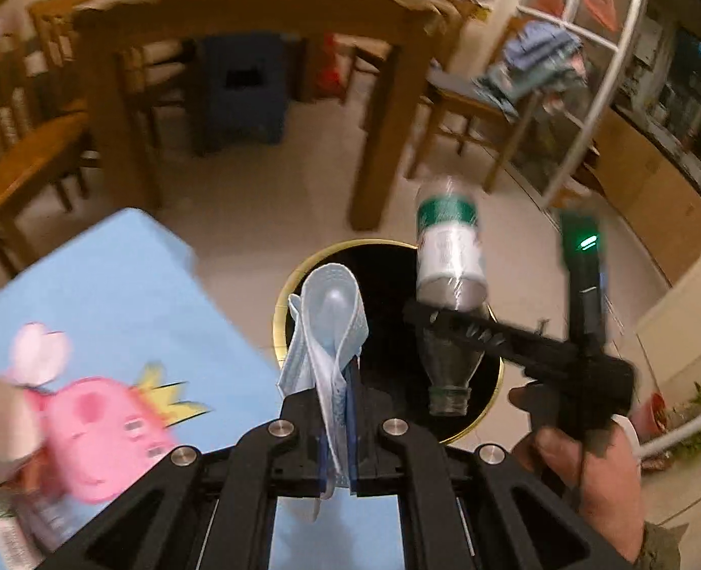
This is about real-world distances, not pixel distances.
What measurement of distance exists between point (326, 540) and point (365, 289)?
0.282m

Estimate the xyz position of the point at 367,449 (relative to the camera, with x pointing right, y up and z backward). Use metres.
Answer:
(0.005, -0.042, -0.072)

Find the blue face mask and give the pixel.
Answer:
[326, 325]

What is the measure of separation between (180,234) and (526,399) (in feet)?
3.322

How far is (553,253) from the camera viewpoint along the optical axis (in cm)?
122.8

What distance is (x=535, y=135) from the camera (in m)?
1.368

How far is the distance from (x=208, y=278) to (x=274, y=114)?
2.689 feet

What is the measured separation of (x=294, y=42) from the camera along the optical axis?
130.2 centimetres

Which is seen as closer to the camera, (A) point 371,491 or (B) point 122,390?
(A) point 371,491

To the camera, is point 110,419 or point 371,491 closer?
point 371,491

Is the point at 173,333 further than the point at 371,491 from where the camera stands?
Yes

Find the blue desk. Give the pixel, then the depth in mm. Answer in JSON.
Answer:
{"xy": [119, 295], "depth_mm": 231}

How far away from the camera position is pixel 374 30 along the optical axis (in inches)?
20.03

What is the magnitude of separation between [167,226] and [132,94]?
475 mm

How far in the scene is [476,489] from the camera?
58 mm

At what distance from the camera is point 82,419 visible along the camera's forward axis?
157mm

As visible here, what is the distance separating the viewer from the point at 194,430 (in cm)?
18.2

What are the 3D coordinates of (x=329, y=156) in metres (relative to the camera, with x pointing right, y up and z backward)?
(-0.091, 0.582, -1.320)

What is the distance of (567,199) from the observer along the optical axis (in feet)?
4.396
